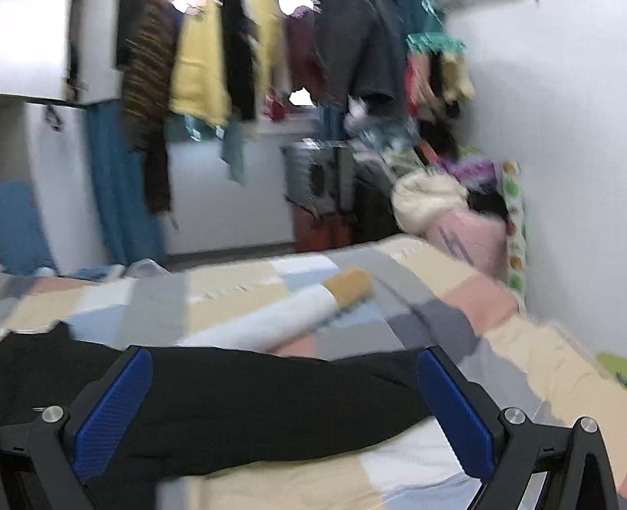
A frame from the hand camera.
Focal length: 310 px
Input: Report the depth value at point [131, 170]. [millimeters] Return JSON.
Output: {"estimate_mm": 1798}
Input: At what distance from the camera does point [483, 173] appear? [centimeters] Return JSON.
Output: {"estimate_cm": 154}
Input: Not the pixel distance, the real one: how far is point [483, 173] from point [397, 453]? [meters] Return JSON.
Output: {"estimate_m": 1.62}
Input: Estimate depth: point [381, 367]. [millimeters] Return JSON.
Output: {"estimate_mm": 433}
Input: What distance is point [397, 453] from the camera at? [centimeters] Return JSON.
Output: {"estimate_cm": 35}
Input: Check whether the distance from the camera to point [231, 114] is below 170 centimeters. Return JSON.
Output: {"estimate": true}
